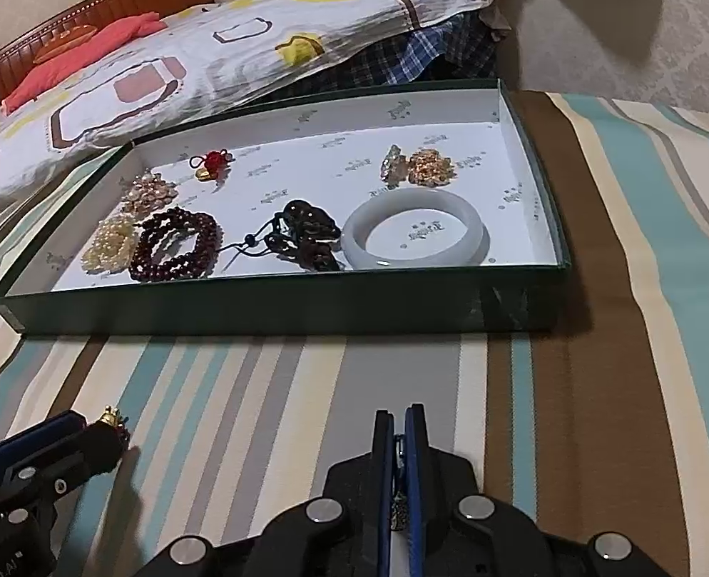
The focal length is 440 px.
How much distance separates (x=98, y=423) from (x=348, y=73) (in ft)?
2.495

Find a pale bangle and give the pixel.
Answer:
(414, 234)

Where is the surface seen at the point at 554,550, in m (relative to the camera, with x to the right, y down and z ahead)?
(0.033, 0.043, 0.058)

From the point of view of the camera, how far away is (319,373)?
0.170 m

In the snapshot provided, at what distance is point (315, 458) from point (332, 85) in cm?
75.2

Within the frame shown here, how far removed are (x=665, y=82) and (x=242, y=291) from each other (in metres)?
0.818

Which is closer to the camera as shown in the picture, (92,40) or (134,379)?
(134,379)

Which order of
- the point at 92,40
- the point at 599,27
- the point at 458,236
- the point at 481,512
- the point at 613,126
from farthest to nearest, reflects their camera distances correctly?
the point at 92,40, the point at 599,27, the point at 613,126, the point at 458,236, the point at 481,512

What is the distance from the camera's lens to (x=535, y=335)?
16.1cm

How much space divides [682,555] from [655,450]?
39 mm

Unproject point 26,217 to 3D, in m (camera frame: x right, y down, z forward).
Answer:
(-0.397, -0.091, 0.411)

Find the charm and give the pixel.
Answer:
(112,418)

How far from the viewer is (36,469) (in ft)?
0.368

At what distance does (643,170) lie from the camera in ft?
0.744

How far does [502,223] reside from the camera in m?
0.214

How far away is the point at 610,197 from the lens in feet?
0.697

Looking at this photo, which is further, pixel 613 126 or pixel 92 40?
pixel 92 40

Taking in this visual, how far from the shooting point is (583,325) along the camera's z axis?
0.519 feet

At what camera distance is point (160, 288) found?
0.574 ft
